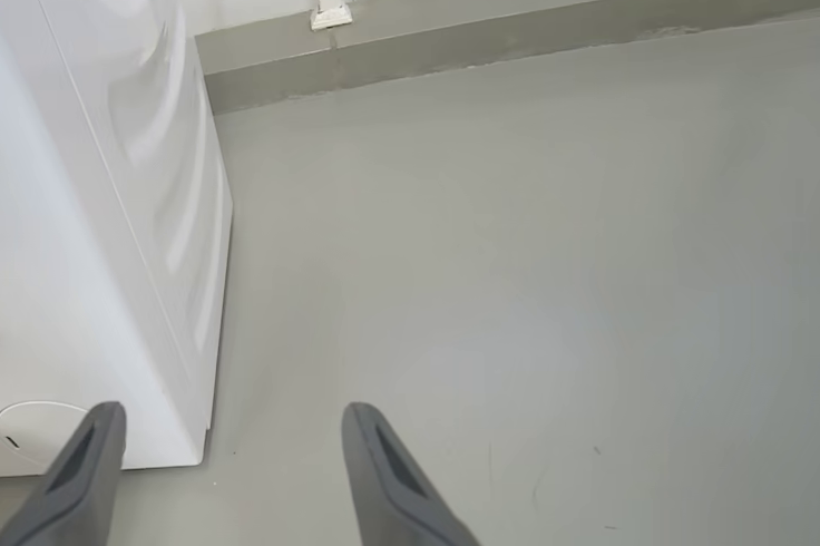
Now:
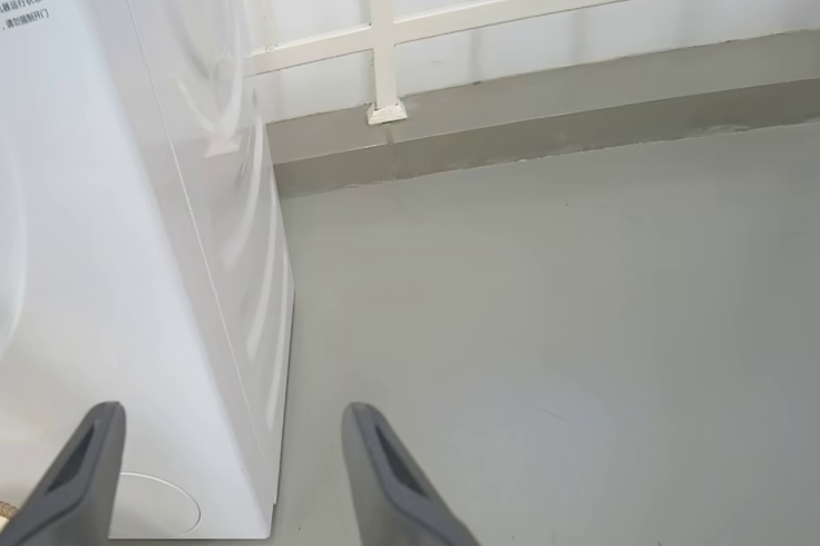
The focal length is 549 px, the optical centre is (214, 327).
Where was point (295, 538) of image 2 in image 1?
[232, 463]
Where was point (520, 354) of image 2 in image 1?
[462, 265]
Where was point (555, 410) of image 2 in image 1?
[495, 320]
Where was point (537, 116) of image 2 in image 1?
[486, 18]
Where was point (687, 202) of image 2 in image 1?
[635, 106]
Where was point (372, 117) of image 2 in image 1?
[315, 22]
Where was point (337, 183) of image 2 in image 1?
[278, 95]
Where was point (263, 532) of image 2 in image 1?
[194, 457]
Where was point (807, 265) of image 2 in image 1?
[751, 167]
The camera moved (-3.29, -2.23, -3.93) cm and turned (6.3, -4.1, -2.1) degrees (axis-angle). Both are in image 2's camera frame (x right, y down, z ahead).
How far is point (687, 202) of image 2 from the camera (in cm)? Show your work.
Same point in image 1: (635, 106)
Lens distortion: too large to triangulate
Estimated depth ≈ 72.4 cm
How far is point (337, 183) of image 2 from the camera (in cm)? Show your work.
Same point in image 1: (278, 95)
Lens distortion: small
With the camera's turn undone = (278, 95) rotated by (-6.3, 4.1, 2.1) degrees = (322, 164)
Parallax in y = 164 - 183 = -19 px
Pixels from centre = 164 - 327 = -163 px
Depth = (focal length · move down - pixels from centre · move ahead) / parallax = (549 · (-2.23) - (-163) · (-3.93)) / (-19) = (-1224.27 - 640.59) / (-19) = -1864.86 / (-19) = 98.2 cm
